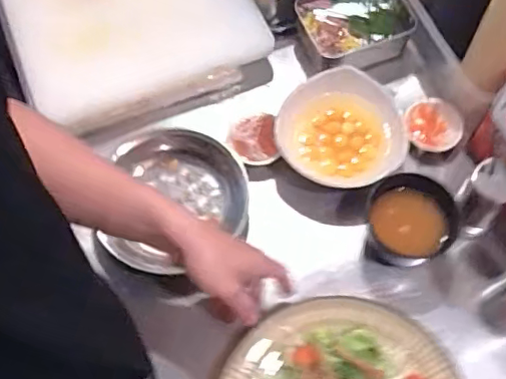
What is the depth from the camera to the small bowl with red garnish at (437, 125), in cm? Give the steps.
Edges: (405, 126), (464, 126)
Physical span parallel to the image plane ≈ 7.2 cm
Span in the image = 464 - 405 = 59 px
Focal length ≈ 560 px
Depth = focal length · physical span / span in the image = 560 · 7.2 / 59 = 68.3 cm
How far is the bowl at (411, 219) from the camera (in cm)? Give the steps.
Edges: (366, 219), (459, 219)
Physical span parallel to the image plane ≈ 10.2 cm
Span in the image = 459 - 366 = 93 px
Depth = focal length · physical span / span in the image = 560 · 10.2 / 93 = 61.4 cm
